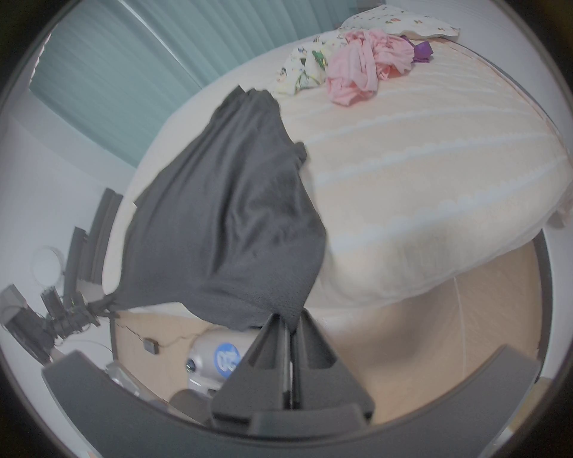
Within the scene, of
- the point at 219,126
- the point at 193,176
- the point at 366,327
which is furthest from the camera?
the point at 366,327

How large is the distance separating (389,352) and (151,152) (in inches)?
57.00

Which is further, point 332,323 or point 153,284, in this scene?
point 332,323

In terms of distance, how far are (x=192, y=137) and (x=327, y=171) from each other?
1.510ft

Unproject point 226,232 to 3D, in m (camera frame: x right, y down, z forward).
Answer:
(-0.077, 0.005, 0.191)

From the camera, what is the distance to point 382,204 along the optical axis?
0.455ft

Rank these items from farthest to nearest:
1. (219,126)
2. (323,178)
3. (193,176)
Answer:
(219,126)
(193,176)
(323,178)

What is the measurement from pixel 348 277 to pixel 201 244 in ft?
0.62

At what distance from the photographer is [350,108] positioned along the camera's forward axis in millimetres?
201

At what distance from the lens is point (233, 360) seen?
29.6 centimetres

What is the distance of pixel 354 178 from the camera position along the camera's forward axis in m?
0.16

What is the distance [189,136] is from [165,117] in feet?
5.47

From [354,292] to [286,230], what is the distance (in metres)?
0.09

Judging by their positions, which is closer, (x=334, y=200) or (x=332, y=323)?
(x=334, y=200)

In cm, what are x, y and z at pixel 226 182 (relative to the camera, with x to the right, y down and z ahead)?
(-8.6, -6.8, 21.1)

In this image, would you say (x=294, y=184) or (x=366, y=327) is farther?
(x=366, y=327)

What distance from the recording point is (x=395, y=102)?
0.17m

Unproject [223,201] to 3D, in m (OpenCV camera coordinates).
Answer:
(-0.085, -0.037, 0.202)

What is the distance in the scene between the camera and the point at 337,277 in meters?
0.14

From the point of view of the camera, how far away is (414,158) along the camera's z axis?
0.14 metres

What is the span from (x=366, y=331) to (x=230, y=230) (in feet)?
1.72

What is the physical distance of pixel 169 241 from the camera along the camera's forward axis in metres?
0.23

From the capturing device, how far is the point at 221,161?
0.25 meters
